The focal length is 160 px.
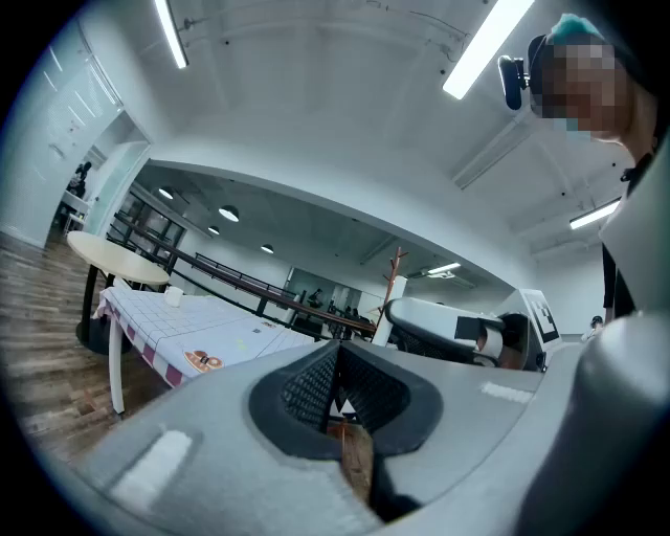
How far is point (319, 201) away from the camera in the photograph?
5.773ft

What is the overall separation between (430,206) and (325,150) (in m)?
1.626

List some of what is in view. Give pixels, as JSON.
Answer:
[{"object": "cup", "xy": [174, 296]}]

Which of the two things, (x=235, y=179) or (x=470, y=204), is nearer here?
(x=235, y=179)

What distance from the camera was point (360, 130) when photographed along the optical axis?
2.014m

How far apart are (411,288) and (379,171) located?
5.049 meters

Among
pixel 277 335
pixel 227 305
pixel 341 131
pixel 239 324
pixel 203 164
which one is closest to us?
pixel 239 324

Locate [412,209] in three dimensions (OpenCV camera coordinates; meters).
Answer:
(0.958, -0.691, 1.810)

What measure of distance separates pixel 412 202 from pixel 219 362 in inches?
90.61

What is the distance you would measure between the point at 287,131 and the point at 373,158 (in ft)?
4.432

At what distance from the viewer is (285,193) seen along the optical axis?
1.801 m

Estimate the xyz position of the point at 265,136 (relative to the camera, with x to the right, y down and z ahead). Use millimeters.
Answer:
(-1047, -1894, 1830)

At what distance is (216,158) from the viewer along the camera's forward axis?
1639 millimetres

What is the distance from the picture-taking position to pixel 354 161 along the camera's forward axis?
6.185 ft

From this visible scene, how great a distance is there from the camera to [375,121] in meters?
1.856

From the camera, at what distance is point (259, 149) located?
175.9 cm

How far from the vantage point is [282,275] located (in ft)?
20.833

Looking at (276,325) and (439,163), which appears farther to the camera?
(439,163)
